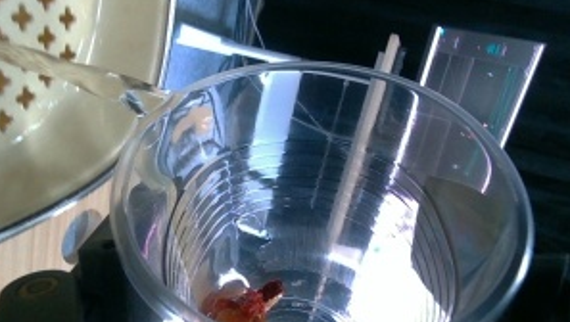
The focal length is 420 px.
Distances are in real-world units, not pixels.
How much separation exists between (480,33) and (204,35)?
1.016 m

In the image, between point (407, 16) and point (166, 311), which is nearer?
point (166, 311)

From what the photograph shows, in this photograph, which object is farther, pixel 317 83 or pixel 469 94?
pixel 469 94

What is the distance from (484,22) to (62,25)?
210.8cm

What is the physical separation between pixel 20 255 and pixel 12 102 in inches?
7.99

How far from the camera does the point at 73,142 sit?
142 mm

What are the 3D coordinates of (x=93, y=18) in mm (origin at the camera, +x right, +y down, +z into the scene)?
(-70, -52, 149)

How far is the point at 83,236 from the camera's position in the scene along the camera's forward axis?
0.343 metres

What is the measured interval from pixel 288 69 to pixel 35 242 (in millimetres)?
269

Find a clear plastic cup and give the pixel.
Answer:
(321, 236)

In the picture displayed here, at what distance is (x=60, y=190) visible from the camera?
0.420ft

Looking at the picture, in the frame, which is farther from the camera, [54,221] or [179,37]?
[179,37]

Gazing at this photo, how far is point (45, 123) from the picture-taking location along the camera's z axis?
0.459 feet

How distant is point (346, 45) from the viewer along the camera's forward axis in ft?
6.589

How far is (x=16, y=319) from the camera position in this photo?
0.187ft

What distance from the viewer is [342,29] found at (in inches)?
78.76

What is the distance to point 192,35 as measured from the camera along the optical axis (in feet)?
5.122

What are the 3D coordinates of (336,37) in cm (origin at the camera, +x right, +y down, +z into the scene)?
(23.7, -57.5, 201.0)

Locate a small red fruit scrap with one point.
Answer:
(244, 307)
